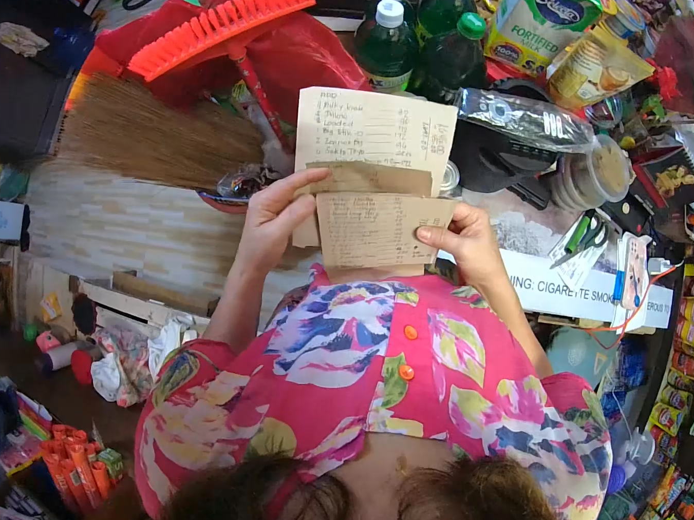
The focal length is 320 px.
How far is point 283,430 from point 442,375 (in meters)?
0.133

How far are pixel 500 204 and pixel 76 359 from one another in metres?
1.501

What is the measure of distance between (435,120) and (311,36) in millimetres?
234

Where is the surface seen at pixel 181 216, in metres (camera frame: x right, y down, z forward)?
(-0.766, -0.205, 1.310)

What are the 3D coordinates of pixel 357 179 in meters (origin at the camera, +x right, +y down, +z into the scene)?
(0.011, -0.080, 0.308)

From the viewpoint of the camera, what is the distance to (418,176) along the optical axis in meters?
0.284

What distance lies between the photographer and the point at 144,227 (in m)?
1.184

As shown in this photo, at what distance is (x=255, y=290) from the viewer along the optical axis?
0.346m

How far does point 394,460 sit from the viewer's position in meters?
0.169

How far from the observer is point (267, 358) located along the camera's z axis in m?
0.241

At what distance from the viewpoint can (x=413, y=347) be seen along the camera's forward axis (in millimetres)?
253

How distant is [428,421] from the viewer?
0.195 m

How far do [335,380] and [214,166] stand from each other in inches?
29.65

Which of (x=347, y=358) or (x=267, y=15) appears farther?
(x=267, y=15)

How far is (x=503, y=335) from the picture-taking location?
0.274 meters

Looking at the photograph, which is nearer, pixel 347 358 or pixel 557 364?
pixel 347 358

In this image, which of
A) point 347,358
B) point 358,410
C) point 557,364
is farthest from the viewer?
point 557,364

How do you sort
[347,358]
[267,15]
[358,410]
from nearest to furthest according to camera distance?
[358,410], [347,358], [267,15]

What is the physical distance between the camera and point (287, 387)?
20.9 cm

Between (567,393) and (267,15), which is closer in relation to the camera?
(567,393)

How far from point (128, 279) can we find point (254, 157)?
85.2 cm

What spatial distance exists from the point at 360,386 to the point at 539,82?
1.637ft

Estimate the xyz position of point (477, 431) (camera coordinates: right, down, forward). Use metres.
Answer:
(0.095, 0.123, 0.189)
